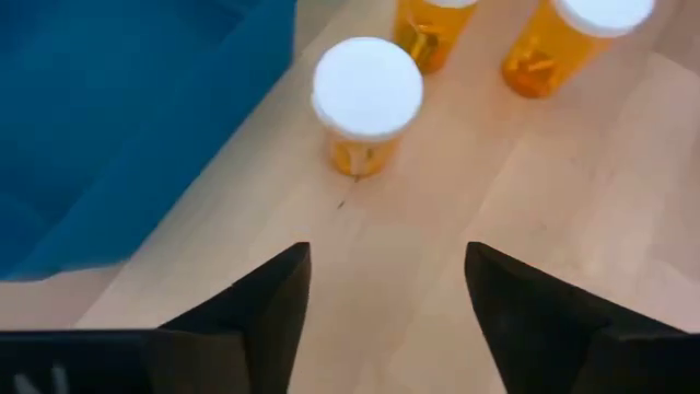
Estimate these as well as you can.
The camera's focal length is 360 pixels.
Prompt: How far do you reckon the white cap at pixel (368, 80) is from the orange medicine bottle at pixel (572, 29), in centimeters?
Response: 11.6 cm.

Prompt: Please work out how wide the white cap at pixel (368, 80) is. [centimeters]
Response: 5.0 cm.

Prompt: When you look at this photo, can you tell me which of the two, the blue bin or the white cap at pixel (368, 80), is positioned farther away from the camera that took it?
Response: The blue bin.

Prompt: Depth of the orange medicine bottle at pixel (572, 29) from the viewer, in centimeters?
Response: 18.2 cm.

